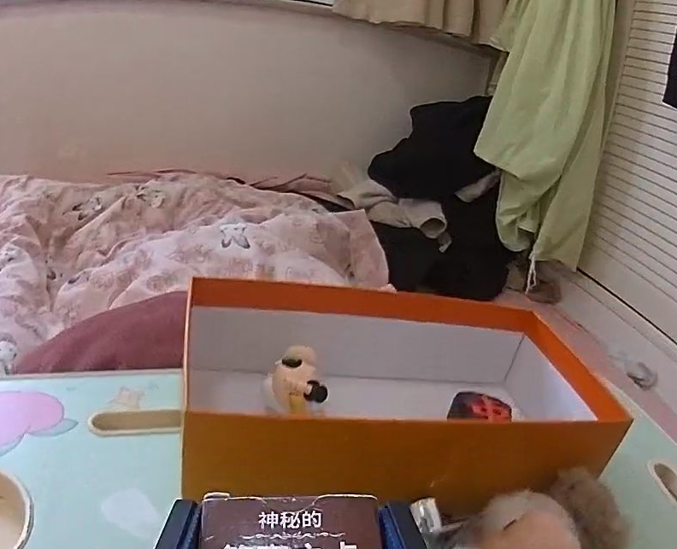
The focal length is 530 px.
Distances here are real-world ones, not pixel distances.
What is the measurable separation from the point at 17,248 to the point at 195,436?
0.66 m

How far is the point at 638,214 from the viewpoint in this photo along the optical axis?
1030 millimetres

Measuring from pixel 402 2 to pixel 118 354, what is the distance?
1279mm

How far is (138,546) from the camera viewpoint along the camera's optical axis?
200mm

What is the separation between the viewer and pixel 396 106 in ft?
5.05

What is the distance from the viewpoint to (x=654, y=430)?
0.39 metres

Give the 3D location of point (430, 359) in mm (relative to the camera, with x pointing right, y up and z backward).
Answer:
(65, -58, -364)

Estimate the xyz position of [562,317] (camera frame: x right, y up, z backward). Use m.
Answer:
(0.547, -0.083, -1.202)

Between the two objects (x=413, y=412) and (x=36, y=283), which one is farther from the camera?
(x=36, y=283)

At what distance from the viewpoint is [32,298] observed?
0.62 metres

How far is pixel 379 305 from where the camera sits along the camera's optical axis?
0.34m

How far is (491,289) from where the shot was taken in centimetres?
119.1

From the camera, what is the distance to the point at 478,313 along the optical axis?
0.36 metres

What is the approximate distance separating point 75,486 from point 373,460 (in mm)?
149

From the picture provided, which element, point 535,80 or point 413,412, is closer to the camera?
point 413,412

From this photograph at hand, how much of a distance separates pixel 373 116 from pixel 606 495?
142.5 cm

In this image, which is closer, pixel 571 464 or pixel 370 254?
pixel 571 464
